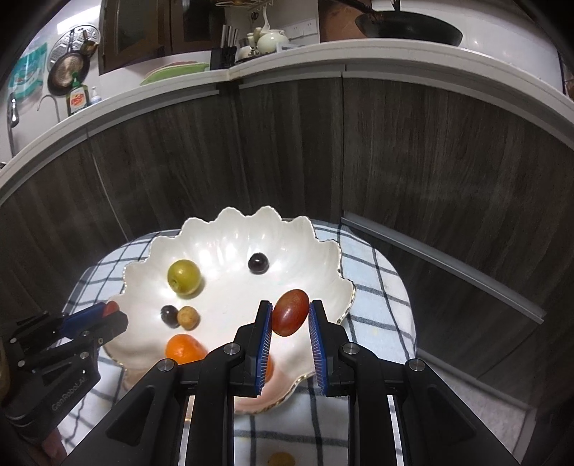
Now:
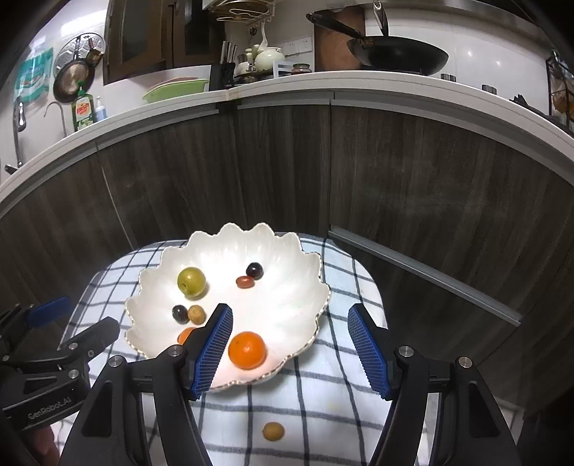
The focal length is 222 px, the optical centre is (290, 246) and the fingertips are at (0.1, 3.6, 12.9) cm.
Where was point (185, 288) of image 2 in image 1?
[176, 284]
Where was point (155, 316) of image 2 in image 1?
[142, 319]
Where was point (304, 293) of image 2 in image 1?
[319, 290]
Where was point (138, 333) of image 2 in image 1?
[119, 340]
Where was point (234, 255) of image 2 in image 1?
[234, 245]
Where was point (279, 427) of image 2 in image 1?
[288, 458]
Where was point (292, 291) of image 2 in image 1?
[305, 287]
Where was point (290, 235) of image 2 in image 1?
[301, 220]
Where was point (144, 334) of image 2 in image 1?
[126, 341]
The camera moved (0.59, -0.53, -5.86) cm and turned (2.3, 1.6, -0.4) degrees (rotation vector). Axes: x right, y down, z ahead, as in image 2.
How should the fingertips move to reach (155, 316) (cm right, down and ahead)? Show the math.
Match in image 1: (142, 319)
Lens distortion: too large to triangulate
Depth by eye ≈ 27.6 cm
Right of the camera ≈ -20.2 cm
Down from the camera ≈ 10.5 cm
From the fingertips = (right, down, depth) - fingertips = (-20.2, 10.5, 27.6) - (0.1, 3.6, 12.9) = (-20.3, 6.9, 14.7) cm
If I closed now, would that point be between the fingertips? no
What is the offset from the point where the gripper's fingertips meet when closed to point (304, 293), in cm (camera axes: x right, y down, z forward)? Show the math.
Match in image 1: (319, 290)
Lens distortion: small
Corrected for the turn = (319, 290) rotated by (-2.3, -1.6, 0.4) degrees = (313, 299)
Parallax in x = 313 - 304 = 9 px, too small to triangulate
Depth by eye ≈ 30.5 cm
Right of the camera = (x - centre x) · depth / focal length = (304 - 290) · 30.5 / 222 = 1.9 cm
Down from the camera = (y - centre y) · depth / focal length = (293 - 246) · 30.5 / 222 = 6.5 cm
From the fingertips = (right, down, depth) - fingertips = (1.9, 6.5, 30.5) - (0.1, 3.6, 12.9) = (1.8, 2.9, 17.6) cm
If I closed now, would that point be between the fingertips? no
